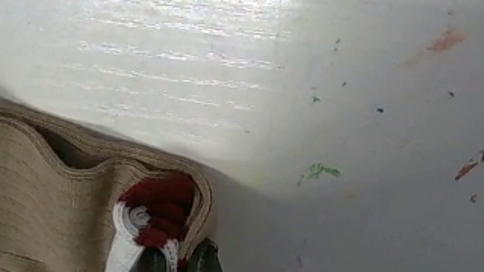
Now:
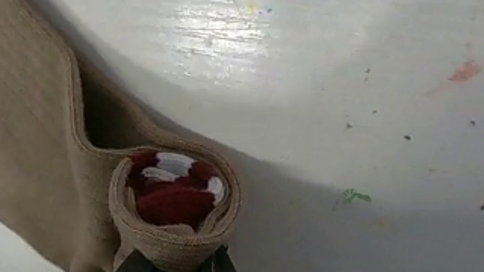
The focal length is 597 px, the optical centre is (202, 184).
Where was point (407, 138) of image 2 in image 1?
[380, 110]
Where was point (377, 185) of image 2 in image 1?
[346, 158]
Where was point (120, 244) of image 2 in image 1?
moved
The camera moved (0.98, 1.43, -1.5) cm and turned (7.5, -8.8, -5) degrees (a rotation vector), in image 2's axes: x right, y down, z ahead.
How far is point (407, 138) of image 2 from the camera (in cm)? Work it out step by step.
Same point in image 1: (380, 110)
Lens distortion: small
Without the rotation = (380, 110) rotated by (-7.5, 8.8, 5) degrees = (487, 207)
Disparity in x = 487 − 407 = 80 px
Pixels from centre = 487 − 202 = 285 px
Depth = (focal length × move right − pixels from centre × move ahead) / disparity = (597 × 0.98 − 285 × (-1.5)) / 80 = (585.06 − (-427.5)) / 80 = 1012.56 / 80 = 12.7 cm
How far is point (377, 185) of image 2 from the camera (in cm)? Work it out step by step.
Same point in image 1: (346, 158)
Lens distortion: small
Without the rotation = (346, 158) rotated by (-7.5, 8.8, 5) degrees = (447, 255)
Disparity in x = 447 − 377 = 70 px
Pixels from centre = 447 − 202 = 245 px
Depth = (focal length × move right − pixels from centre × move ahead) / disparity = (597 × 0.98 − 245 × (-1.5)) / 70 = (585.06 − (-367.5)) / 70 = 952.56 / 70 = 13.6 cm
